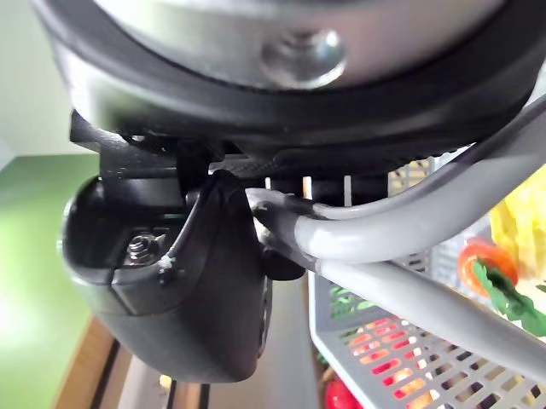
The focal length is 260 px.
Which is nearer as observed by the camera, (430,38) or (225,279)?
(430,38)

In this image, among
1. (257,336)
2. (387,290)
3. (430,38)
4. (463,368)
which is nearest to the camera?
(430,38)

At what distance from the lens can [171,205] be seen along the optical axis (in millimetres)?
63

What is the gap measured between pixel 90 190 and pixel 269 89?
0.170ft

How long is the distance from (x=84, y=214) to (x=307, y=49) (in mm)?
61

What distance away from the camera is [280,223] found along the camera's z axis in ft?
0.262

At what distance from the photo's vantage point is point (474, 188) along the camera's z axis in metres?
0.053

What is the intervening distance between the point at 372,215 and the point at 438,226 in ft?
0.045

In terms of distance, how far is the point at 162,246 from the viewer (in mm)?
58

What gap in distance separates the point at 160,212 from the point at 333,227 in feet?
0.143

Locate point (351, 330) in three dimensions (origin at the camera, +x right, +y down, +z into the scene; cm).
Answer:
(8.1, 13.6, 28.5)

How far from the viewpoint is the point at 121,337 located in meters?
0.061

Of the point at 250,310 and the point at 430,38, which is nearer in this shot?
the point at 430,38

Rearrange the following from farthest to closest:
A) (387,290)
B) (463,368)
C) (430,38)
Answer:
(463,368)
(387,290)
(430,38)

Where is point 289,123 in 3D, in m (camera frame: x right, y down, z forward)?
(0.002, -0.016, 0.049)

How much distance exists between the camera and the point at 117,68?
0.142ft

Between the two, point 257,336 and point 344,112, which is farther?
point 257,336

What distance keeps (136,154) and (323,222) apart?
0.049 meters

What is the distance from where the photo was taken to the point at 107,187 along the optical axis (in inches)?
2.45

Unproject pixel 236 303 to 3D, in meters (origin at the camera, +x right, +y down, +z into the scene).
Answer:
(-0.012, 0.027, 0.073)

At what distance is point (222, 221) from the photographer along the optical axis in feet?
0.210

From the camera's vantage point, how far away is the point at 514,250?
225 millimetres
